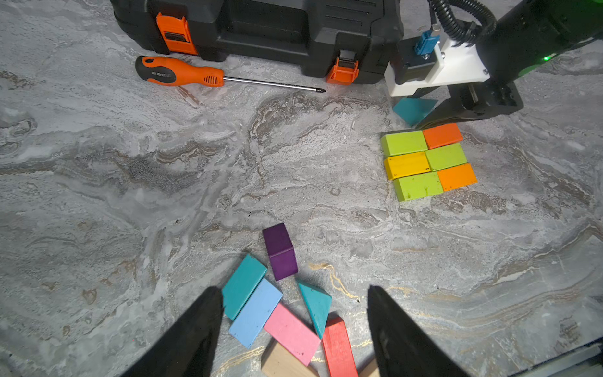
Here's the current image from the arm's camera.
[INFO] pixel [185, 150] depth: 0.284 m
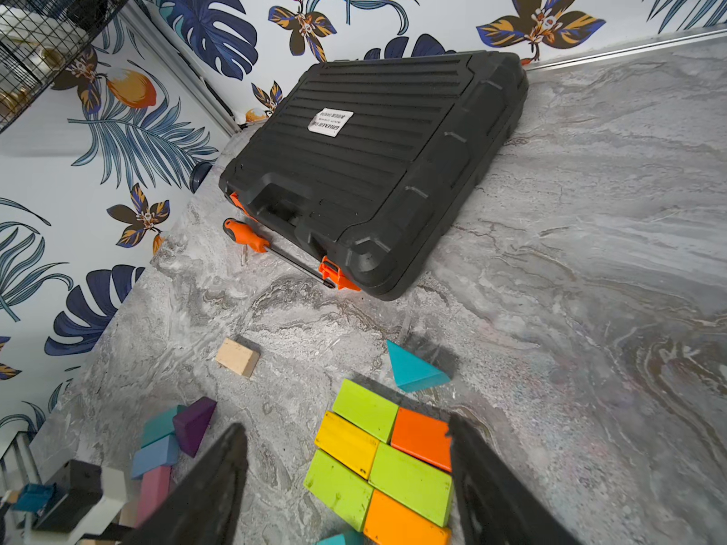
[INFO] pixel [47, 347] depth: 0.553 m
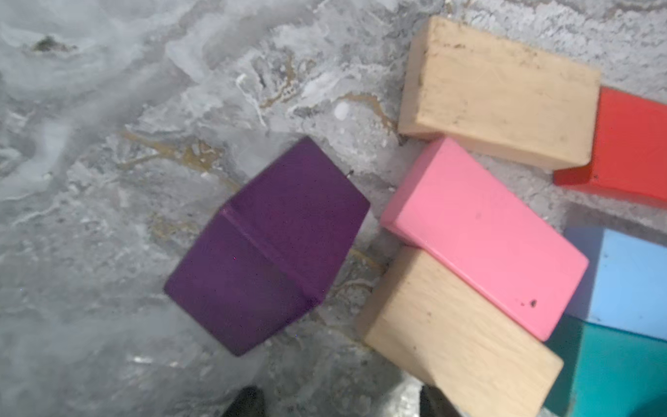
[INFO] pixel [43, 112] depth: 0.090 m
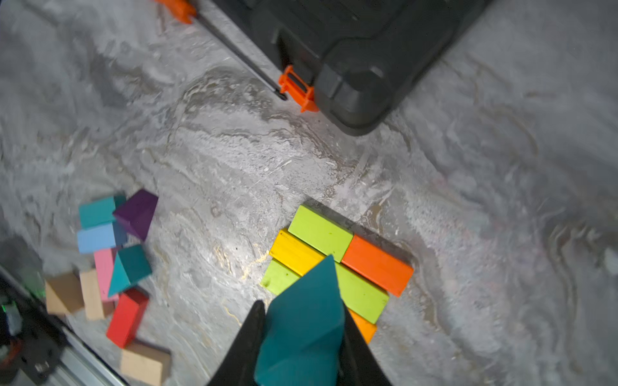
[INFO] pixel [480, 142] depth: 0.204 m
